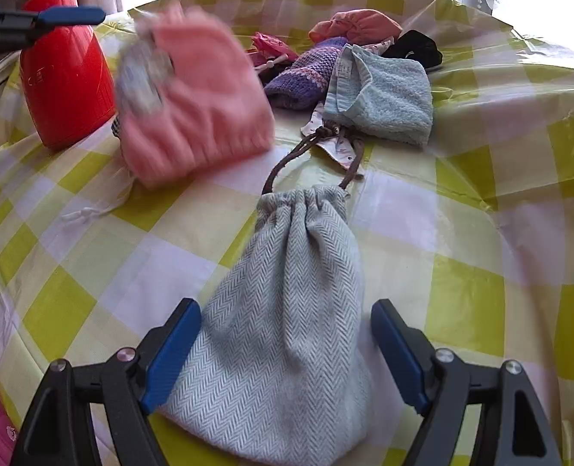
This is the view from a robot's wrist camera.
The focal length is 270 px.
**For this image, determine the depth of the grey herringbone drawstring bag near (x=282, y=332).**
Roughly 10.1 cm.

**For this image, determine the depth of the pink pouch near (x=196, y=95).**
Roughly 15.1 cm.

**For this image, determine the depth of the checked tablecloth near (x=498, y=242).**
Roughly 14.3 cm.

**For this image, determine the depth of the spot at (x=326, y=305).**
Roughly 10.0 cm.

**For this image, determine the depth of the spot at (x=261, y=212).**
Roughly 14.7 cm.

